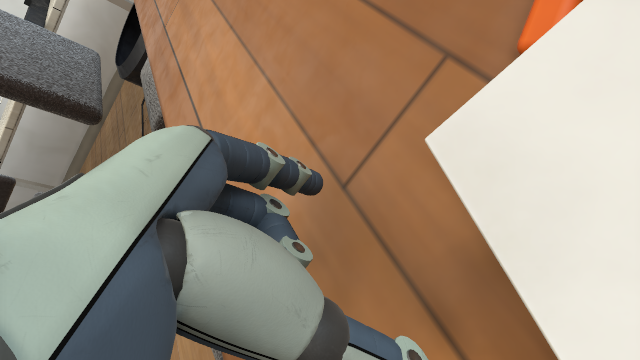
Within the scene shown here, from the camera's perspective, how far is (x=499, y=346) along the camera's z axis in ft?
0.506

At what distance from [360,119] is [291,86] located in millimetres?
88

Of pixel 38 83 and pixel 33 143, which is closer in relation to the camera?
pixel 38 83

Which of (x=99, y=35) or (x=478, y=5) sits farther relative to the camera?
(x=99, y=35)

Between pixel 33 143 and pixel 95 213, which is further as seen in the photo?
pixel 33 143

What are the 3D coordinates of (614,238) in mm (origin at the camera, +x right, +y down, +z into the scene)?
(67, 13, 94)

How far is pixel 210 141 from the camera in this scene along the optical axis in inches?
4.53

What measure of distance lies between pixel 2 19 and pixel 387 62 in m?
1.432

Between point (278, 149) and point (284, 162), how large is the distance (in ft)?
0.478

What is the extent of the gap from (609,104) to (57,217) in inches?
4.79

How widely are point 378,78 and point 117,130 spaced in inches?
161.52

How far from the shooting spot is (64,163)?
4476mm

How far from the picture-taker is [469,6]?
0.208 metres

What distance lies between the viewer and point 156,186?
0.279ft

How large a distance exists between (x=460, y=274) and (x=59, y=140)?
4995 mm

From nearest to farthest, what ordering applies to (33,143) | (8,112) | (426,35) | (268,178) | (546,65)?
(546,65)
(268,178)
(426,35)
(8,112)
(33,143)

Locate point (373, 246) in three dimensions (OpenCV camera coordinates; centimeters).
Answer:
(2.7, 3.4, 21.2)

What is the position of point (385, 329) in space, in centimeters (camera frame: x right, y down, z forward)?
(3.1, 7.0, 19.3)

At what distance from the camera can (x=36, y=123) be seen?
13.504 ft

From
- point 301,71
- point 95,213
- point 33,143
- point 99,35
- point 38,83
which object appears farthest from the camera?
point 33,143

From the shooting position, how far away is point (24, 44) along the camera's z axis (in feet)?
3.860

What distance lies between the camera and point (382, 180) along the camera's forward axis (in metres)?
0.219

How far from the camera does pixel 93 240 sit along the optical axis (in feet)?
0.214
